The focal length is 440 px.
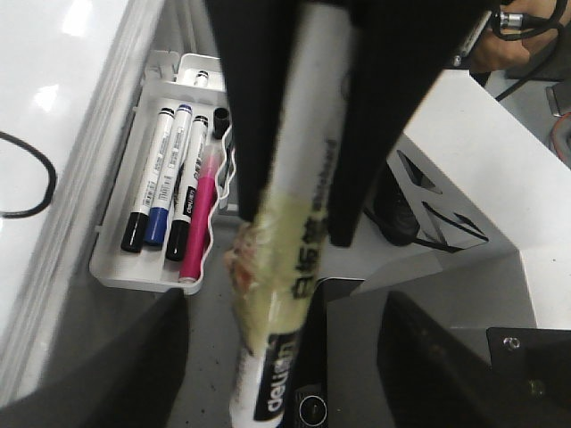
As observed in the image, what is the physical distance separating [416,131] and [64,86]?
0.291 metres

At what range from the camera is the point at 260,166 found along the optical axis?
97 millimetres

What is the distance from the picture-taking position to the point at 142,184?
0.383 meters

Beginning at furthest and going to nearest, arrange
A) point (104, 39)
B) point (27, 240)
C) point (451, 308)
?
point (451, 308) → point (104, 39) → point (27, 240)

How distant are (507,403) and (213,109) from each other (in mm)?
398

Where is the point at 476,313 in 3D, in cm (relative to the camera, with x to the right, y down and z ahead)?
(20.0, 12.3, 46.5)

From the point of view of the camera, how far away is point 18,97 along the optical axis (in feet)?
0.640

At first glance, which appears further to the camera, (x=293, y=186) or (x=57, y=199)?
(x=57, y=199)

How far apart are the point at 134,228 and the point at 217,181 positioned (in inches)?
3.15

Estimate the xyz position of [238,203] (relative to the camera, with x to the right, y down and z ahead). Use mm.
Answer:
(-12, 2, 107)

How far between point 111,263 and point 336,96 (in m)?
0.319

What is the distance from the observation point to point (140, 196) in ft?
1.237

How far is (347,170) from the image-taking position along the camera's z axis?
0.095 meters

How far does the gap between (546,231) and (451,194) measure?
94 millimetres

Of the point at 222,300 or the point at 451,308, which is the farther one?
the point at 222,300

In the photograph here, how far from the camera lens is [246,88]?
0.289 feet

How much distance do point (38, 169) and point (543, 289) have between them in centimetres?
40.9

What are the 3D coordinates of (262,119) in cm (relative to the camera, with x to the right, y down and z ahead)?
(-0.5, -1.6, 9.2)

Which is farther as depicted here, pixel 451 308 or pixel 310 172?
pixel 451 308

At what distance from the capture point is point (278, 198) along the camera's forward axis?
9.8cm

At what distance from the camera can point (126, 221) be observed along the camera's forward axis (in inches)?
14.68

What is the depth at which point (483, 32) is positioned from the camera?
377 millimetres

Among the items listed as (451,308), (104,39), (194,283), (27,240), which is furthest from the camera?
(451,308)
